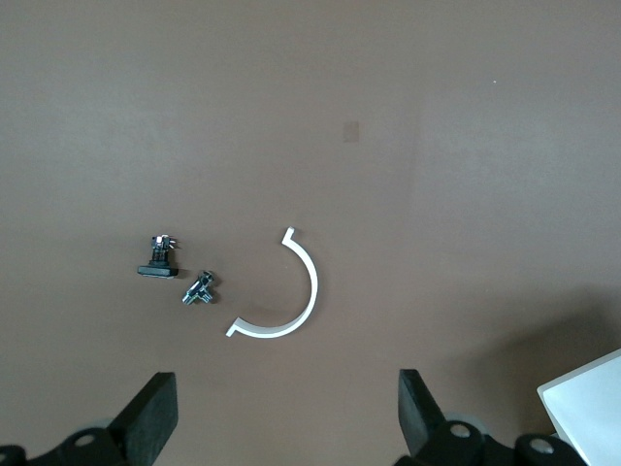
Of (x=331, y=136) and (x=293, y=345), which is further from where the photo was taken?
(x=293, y=345)

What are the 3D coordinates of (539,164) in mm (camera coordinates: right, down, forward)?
(328, -105, 540)

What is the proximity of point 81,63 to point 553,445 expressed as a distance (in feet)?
2.269

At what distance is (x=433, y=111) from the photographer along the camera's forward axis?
53.9 centimetres

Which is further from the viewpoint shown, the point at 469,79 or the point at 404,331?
the point at 404,331

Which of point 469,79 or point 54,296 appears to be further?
point 54,296

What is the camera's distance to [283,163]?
56.0cm

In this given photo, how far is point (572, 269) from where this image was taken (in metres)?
0.556

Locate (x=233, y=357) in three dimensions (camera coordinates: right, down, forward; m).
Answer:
(-0.129, 0.194, 0.604)

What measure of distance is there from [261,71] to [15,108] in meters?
0.385

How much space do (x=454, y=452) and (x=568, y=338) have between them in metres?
0.599

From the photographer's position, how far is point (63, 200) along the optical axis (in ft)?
1.923

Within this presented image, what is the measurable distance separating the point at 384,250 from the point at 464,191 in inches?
5.70

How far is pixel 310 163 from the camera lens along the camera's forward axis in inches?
21.96

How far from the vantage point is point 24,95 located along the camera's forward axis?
56.8 cm

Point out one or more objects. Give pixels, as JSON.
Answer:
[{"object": "half-ring", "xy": [308, 311]}]

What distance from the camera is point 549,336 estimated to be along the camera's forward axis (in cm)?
57.0

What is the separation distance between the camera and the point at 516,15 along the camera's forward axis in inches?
20.31
